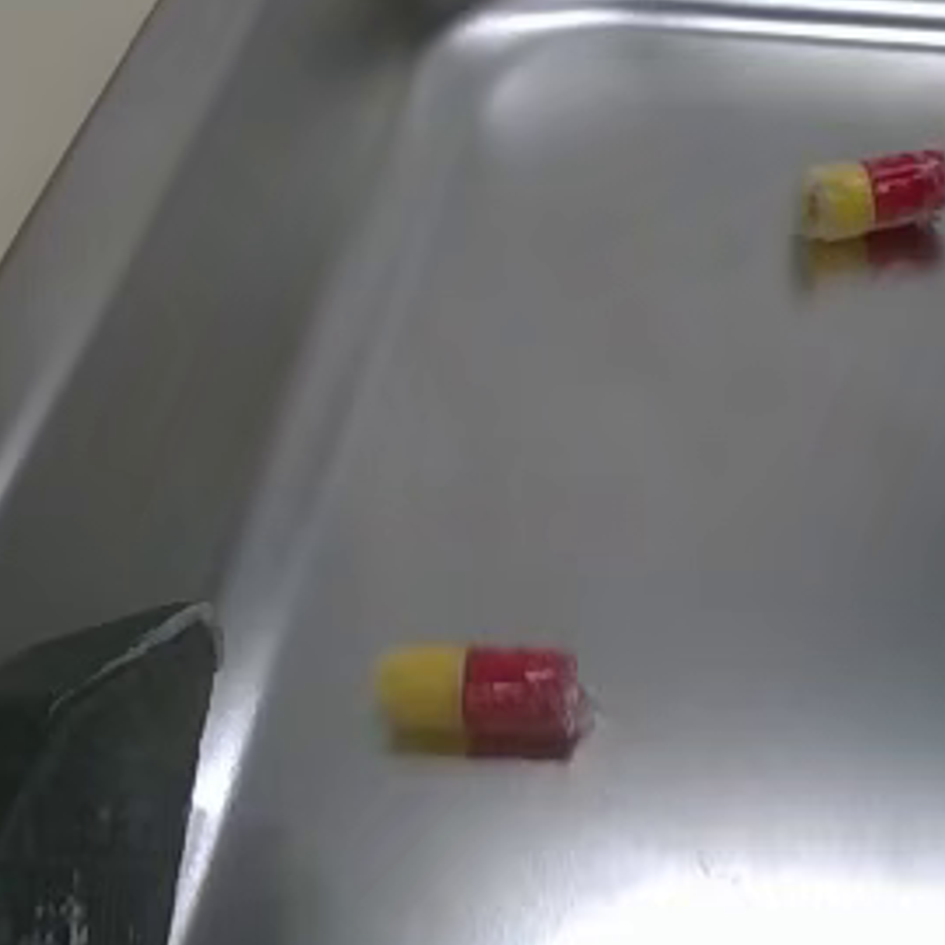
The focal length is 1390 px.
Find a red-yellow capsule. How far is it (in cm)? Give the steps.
Location: (481, 694)
Endpoints: (379, 701), (582, 701)
Apparent span = 582 − 379 = 203 px
Physical span ≈ 1.9 cm
Distance from the camera = focal length × physical span ÷ apparent span = 1390 × 1.9 ÷ 203 = 13.0 cm
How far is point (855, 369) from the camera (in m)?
0.151
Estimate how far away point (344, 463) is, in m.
0.147
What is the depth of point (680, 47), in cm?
18.4
